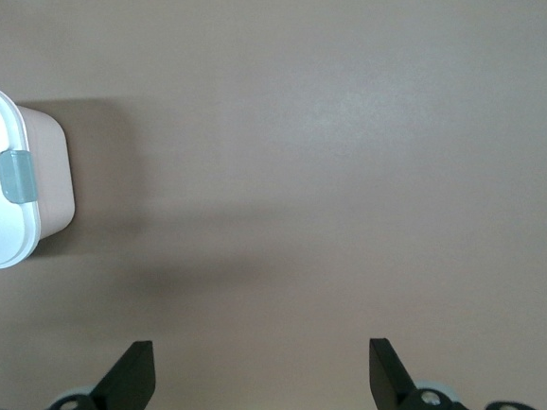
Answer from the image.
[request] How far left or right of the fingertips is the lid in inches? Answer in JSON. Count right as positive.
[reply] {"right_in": -13.1}
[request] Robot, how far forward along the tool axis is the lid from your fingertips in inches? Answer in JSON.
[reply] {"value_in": 11.7}
